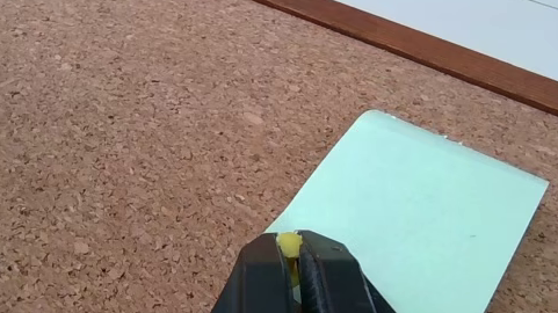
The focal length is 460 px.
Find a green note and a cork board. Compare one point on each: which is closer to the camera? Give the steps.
Green note: pixel (434, 215), depth ≈ 11.4 cm
Cork board: pixel (114, 118), depth ≈ 13.7 cm
Depths: 11.4 < 13.7
Closer: green note
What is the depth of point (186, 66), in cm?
15.6
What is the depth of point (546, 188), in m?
0.120
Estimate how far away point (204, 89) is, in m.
0.148
